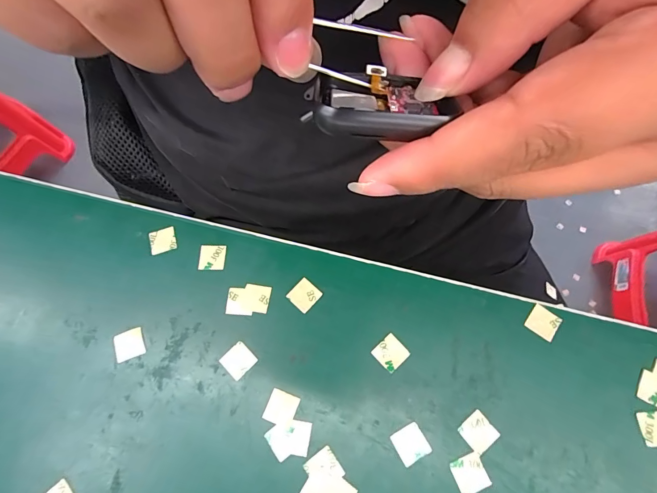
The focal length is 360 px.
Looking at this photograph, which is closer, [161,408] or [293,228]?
[161,408]

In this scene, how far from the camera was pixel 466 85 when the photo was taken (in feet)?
0.345

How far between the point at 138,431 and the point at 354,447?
0.111 meters

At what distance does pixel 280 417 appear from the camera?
184 mm

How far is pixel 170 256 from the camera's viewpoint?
21.7 centimetres

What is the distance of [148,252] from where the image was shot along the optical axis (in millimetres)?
219

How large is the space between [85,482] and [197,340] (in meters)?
0.083

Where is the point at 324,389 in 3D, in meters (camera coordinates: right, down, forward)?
(-0.002, 0.076, 0.189)

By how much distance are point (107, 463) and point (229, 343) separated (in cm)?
8.1

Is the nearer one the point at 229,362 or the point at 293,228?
the point at 229,362

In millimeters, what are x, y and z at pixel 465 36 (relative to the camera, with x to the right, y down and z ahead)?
(40, -60, 103)

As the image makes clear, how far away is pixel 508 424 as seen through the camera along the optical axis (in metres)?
0.180

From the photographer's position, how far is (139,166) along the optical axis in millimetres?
292

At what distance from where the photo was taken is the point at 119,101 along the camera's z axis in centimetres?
28.3

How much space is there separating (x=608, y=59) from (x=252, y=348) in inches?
7.28

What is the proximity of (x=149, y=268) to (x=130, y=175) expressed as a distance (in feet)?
0.396

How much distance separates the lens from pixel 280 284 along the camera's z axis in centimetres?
20.9

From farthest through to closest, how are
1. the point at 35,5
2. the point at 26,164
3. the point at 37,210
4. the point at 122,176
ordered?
the point at 26,164 → the point at 122,176 → the point at 37,210 → the point at 35,5

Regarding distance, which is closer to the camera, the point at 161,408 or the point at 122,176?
the point at 161,408

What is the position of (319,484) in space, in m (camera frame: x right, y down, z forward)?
(-0.004, 0.116, 0.173)

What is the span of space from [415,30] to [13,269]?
0.845ft

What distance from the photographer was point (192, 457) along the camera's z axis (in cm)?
18.0

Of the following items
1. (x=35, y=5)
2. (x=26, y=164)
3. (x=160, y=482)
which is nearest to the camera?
(x=35, y=5)
